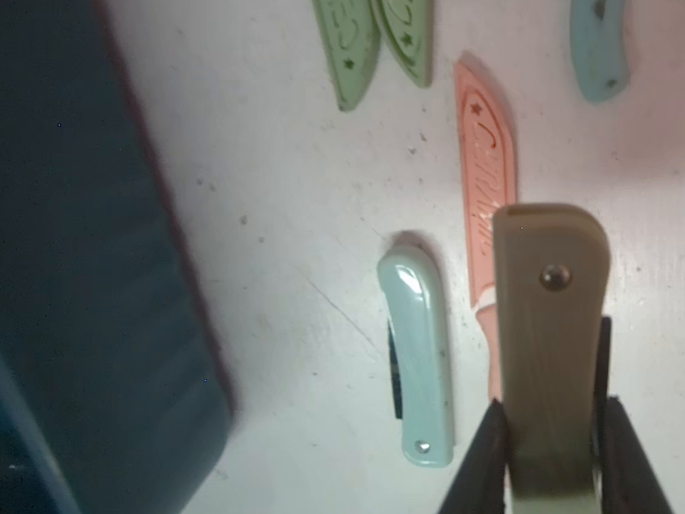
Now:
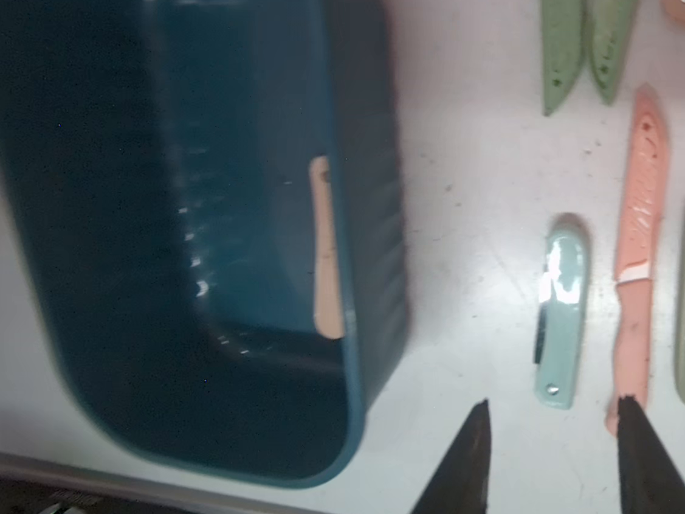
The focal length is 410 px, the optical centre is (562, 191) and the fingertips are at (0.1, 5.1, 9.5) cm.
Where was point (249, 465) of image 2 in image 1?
out of view
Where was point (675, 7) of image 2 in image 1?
out of view
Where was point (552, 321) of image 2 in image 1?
[405, 368]
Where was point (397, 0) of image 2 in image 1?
out of view
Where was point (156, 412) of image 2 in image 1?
out of view
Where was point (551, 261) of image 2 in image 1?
[390, 295]
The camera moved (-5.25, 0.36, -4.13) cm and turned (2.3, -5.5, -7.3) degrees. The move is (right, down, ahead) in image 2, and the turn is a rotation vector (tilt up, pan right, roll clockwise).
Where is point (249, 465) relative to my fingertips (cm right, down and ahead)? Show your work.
Same point in image 1: out of view, so can't triangulate
Depth ≈ 19.7 cm
Right of the camera ≈ -15.1 cm
Down from the camera ≈ 12.3 cm
From the fingertips = (right, down, depth) - fingertips = (-15.1, 12.3, 19.7) - (0.1, 5.1, 9.5) = (-15.2, 7.2, 10.2) cm
Between the fingers? no
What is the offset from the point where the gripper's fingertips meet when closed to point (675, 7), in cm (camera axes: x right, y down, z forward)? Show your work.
Same point in image 1: out of view, so can't triangulate
Depth ≈ 17.4 cm
Right of the camera ≈ 4.8 cm
Down from the camera ≈ -7.3 cm
From the fingertips = (right, down, depth) - fingertips = (4.8, -7.3, 17.4) - (0.1, 5.1, 9.5) = (4.7, -12.4, 7.9) cm
Between the fingers? no
